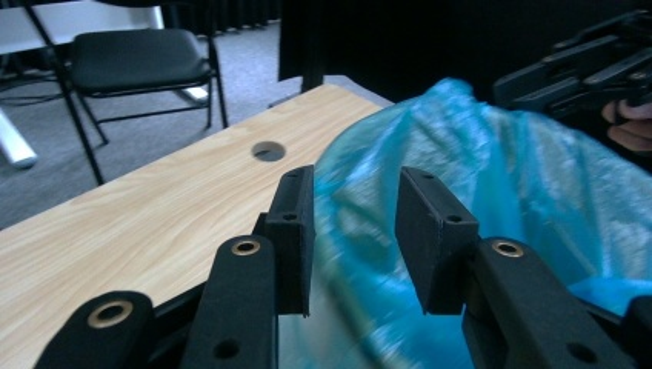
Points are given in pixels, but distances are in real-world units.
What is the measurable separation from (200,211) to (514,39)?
3.606ft

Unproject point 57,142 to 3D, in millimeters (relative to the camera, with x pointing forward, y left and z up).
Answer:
(1329, 1077, 172)

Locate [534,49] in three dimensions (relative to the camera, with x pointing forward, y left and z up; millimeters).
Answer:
(1017, -639, 415)

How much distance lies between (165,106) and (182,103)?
3.04 inches

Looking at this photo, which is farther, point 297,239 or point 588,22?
point 588,22

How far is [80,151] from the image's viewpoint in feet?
4.286

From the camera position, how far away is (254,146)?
0.497m

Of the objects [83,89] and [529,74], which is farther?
[83,89]

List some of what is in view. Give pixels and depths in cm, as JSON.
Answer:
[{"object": "chair", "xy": [139, 59], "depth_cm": 100.4}]

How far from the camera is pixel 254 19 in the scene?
2.427 meters

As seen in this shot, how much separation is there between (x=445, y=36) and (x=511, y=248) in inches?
51.63

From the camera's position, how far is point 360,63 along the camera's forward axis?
1.548 metres

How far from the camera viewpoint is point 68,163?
1.252m

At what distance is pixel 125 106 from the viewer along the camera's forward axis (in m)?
1.530

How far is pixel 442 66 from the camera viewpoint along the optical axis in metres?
1.255

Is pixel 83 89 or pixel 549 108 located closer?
pixel 549 108

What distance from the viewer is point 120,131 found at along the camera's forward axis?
143.1 cm

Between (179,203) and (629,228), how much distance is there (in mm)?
404
